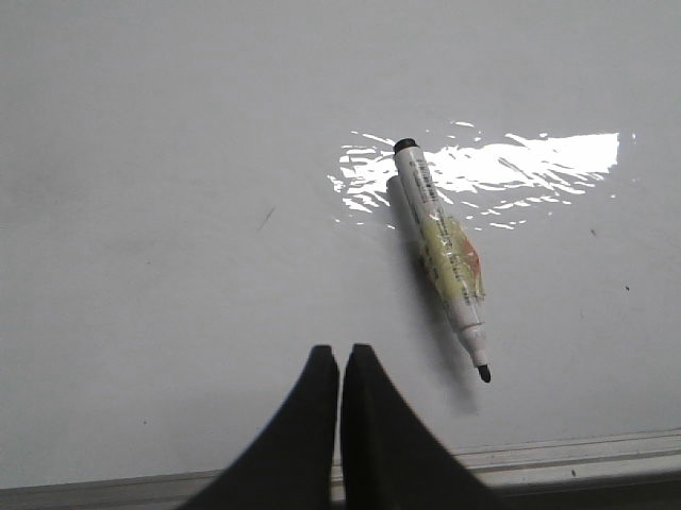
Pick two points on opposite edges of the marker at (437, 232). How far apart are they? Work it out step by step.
Real span ≈ 11.4 cm
Endpoints: (397, 143), (485, 337)
Span in pixels = sqrt((485 - 397)^2 + (337 - 143)^2) = 213 px
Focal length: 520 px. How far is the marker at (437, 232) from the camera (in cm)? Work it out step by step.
Depth = focal length * real span / span in pixels = 520 * 11.4 / 213 = 27.8 cm
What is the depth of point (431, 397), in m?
0.255
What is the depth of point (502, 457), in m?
0.241
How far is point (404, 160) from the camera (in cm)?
28.2
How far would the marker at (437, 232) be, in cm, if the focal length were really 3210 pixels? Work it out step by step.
Depth = focal length * real span / span in pixels = 3210 * 11.4 / 213 = 171.8 cm
